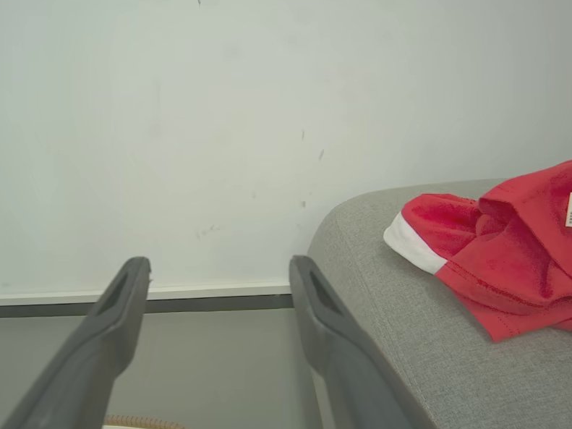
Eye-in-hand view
Say the depth of the grey sofa at (492, 404).
=> 22.9 cm
Can you tell if the point at (442, 249) is more than 20 cm away from the camera?
=> yes
The red garment at (535, 273) is how far from the camera?
=> 26.8 cm
what depth is the point at (403, 240) at
=> 34.6 cm
